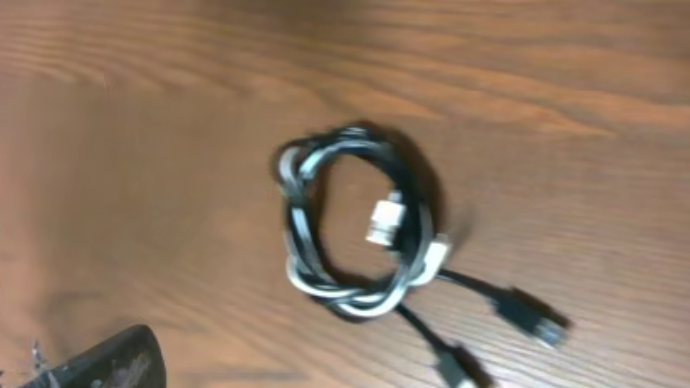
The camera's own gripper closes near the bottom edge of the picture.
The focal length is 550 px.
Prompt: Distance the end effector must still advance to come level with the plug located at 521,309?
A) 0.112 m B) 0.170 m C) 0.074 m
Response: B)

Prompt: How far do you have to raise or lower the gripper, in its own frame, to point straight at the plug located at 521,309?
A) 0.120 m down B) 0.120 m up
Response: A)

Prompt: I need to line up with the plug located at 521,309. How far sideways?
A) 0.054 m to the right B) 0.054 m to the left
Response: A)

